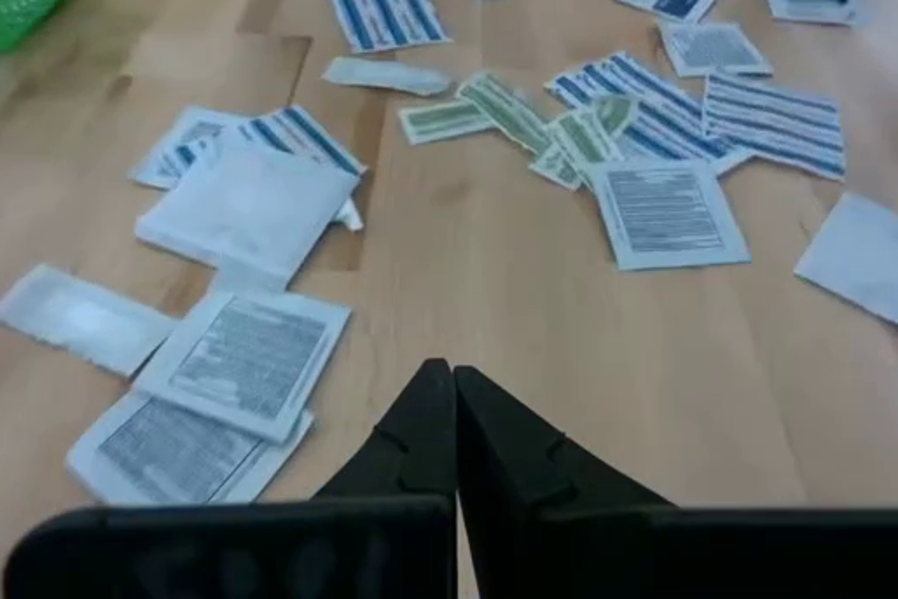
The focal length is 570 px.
Question: Would lining up on the striped packet near (780, 121) mean heading right?
Answer: Yes.

Question: Would moving the gripper 9.3cm in its pointing direction leave it still before the striped packet near (780, 121)?
Answer: Yes.

